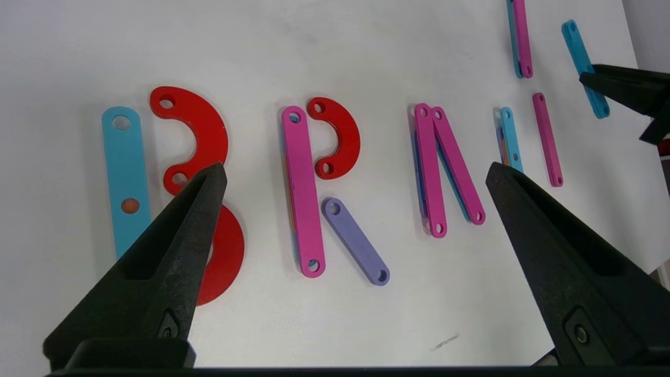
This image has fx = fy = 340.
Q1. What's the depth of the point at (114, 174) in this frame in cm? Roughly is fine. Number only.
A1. 20

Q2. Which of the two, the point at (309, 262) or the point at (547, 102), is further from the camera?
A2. point at (547, 102)

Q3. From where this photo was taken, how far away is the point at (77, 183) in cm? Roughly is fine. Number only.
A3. 20

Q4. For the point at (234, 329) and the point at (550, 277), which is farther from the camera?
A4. point at (234, 329)

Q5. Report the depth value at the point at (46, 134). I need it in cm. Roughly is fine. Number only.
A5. 19

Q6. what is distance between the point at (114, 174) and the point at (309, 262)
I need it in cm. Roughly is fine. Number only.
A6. 14

